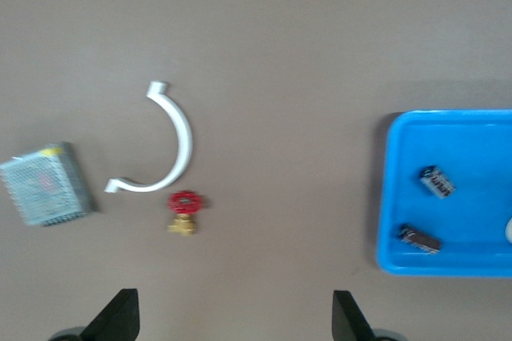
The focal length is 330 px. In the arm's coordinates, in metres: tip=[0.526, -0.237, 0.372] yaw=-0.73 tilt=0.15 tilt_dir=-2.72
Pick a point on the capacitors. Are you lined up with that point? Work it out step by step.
Capacitors: pixel (420, 240)
Spot straight below the gripper: (264, 169)
Offset right in the picture ~ 0.248 m
Offset up in the picture ~ -0.111 m
Picture right, in the arm's axes = (cos(yaw), sin(yaw)) = (cos(-0.73), sin(-0.73)) = (0.745, -0.667)
Picture up, in the arm's axes = (-sin(yaw), cos(yaw)) = (0.667, 0.745)
Move = offset right * picture right + offset up * picture up = 0.248 * (0.745, -0.667) + (-0.111) * (0.667, 0.745) = (0.111, -0.248) m
Target = tip + move = (0.526, -0.237) + (0.111, -0.248) = (0.637, -0.485) m
Distance to move = sqrt(0.111**2 + (-0.248)**2) = 0.272 m
Lined up (within 0.02 m)? 0.272 >= 0.02, so no
